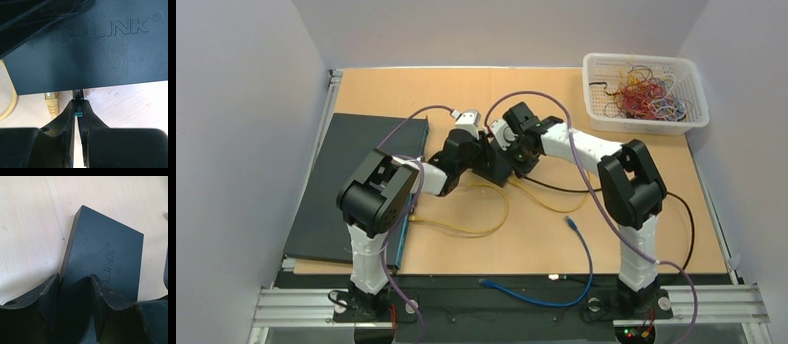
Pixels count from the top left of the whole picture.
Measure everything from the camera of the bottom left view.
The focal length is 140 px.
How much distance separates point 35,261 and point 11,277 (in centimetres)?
3.0

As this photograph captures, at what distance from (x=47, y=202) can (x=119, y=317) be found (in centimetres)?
16.3

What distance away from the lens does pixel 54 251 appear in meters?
0.162

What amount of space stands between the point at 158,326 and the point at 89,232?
132 millimetres

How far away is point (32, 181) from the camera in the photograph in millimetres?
167

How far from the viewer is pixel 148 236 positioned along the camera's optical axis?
0.235 metres

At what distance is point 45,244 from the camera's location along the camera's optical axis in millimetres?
159

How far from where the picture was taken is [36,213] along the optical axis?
0.531ft

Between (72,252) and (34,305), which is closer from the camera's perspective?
(34,305)

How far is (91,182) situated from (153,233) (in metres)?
0.135

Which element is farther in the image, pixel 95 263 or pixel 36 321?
pixel 95 263

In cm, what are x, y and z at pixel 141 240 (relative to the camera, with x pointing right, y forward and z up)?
(7.6, 18.4, 2.7)

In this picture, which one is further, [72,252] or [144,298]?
[144,298]

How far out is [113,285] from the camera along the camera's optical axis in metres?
0.156

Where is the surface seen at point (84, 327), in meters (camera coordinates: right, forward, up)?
(0.001, 0.135, -0.067)

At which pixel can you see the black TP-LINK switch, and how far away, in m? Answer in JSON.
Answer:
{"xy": [107, 256], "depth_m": 0.158}

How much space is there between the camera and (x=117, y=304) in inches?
2.75

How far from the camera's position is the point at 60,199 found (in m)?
0.178
